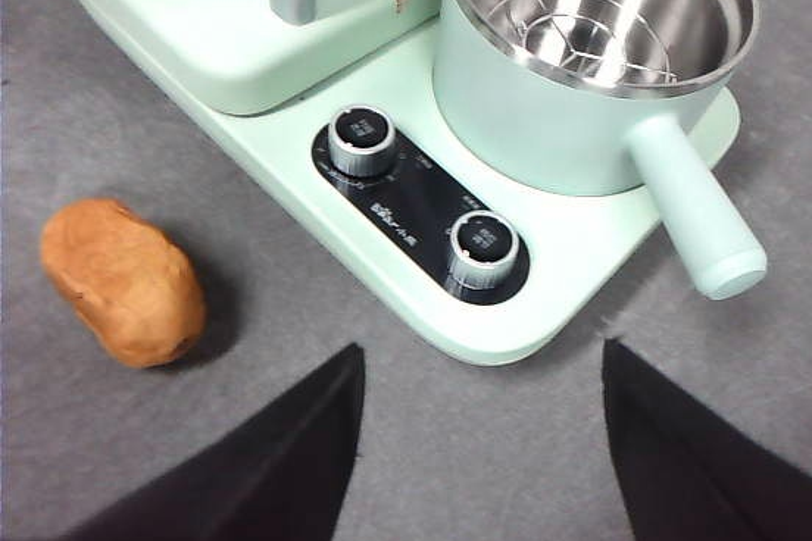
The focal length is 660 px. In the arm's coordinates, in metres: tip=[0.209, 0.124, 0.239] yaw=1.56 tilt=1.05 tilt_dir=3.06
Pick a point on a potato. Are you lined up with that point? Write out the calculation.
Potato: pixel (125, 280)
Spot straight below the gripper: below the picture
Offset right in the picture: about -0.142 m
Offset up in the picture: about 0.107 m
Picture right, in the arm's axes = (cos(yaw), sin(yaw)) = (cos(1.56), sin(1.56)) = (0.011, 1.000)
Picture up, in the arm's axes = (-sin(yaw), cos(yaw)) = (-1.000, 0.011)
Move = offset right * picture right + offset up * picture up = -0.142 * (0.011, 1.000) + 0.107 * (-1.000, 0.011) = (-0.109, -0.141) m
Target = tip + move = (0.209, 0.124) + (-0.109, -0.141) = (0.100, -0.017) m
Distance to move = sqrt((-0.109)^2 + (-0.141)^2) = 0.178 m
Lined up (within 0.02 m)? 0.178 >= 0.02, so no
